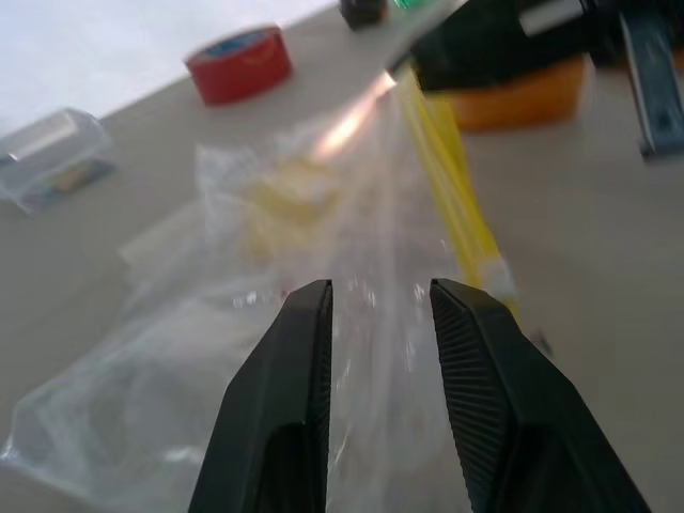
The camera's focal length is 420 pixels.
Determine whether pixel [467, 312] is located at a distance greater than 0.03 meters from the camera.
Yep
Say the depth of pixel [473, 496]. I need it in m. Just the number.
0.072
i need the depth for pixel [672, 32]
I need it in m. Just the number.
0.134
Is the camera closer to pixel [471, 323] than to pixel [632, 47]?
Yep
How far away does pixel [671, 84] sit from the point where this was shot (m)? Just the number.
0.132
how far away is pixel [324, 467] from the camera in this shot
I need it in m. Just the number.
0.065
